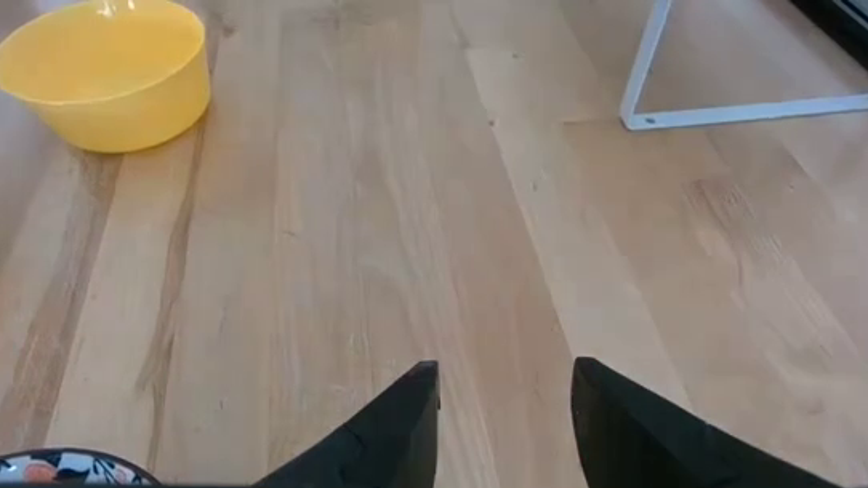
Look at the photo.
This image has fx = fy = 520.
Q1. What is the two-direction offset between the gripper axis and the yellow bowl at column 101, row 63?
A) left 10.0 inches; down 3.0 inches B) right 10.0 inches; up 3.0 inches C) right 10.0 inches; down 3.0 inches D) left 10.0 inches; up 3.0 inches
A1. D

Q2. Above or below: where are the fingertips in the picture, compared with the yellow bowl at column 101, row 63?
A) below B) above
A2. A

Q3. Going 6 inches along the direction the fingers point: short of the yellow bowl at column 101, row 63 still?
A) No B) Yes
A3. B

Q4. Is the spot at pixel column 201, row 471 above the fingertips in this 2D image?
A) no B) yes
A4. A

